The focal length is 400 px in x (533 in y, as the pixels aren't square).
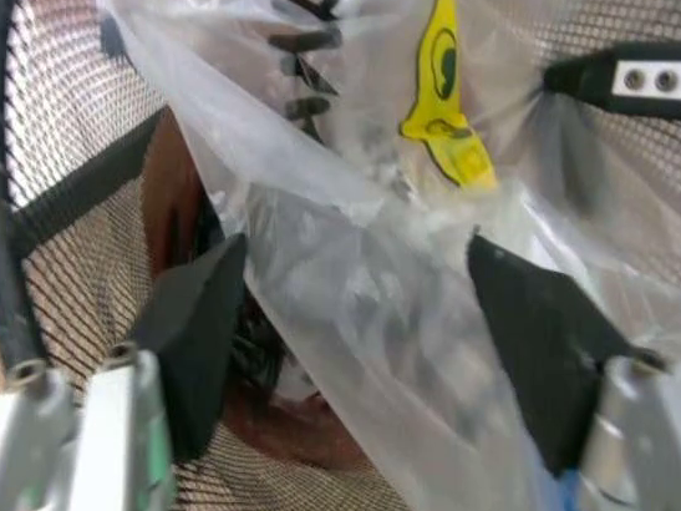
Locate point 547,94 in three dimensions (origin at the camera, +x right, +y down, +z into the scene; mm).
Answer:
(103, -60, 205)

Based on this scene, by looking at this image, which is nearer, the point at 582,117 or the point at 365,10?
the point at 365,10

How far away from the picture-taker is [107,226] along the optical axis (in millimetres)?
470

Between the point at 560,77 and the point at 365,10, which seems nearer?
the point at 365,10

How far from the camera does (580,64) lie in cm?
17.8

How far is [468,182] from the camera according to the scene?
18.6cm

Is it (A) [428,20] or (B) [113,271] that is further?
(B) [113,271]

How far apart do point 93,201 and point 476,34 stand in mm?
454

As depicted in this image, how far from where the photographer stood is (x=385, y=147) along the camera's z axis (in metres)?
0.18

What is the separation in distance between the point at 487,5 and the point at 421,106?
49 mm

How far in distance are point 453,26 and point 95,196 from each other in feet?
1.47

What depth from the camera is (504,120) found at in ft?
0.67

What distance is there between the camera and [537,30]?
0.633 feet

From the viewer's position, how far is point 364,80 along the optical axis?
0.552ft

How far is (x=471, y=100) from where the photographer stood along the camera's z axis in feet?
0.65

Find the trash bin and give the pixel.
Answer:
[64,146]

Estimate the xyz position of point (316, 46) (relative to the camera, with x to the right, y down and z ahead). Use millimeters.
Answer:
(-9, -59, 154)

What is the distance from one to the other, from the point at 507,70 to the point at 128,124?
39.6cm
